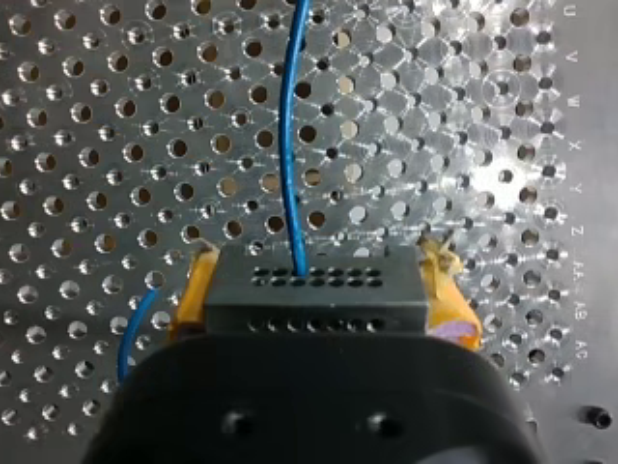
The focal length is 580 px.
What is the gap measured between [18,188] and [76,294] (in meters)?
0.06

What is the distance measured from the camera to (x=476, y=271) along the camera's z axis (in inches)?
10.99

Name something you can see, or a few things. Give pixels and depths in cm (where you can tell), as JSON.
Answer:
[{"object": "thin blue cable", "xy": [288, 126]}, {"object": "shiny perforated table", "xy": [53, 145], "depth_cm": 26.7}]

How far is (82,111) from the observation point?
26.8 cm

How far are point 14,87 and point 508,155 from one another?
228 mm

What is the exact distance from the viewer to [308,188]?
0.27 metres

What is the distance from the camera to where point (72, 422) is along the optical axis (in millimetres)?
287

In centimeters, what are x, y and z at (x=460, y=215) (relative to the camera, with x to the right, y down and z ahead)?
(7.2, -0.8, 27.5)

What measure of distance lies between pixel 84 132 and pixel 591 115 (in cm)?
23.4

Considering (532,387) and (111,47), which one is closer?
(111,47)

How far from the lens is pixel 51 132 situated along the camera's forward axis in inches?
10.46

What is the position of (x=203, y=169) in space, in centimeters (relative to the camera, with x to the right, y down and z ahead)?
(-4.9, -2.9, 27.2)

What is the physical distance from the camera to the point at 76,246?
0.27 metres

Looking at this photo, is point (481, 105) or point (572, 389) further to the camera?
point (572, 389)

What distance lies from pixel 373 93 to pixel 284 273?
0.17m

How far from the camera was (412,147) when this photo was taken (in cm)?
27.3

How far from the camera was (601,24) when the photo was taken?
263 mm
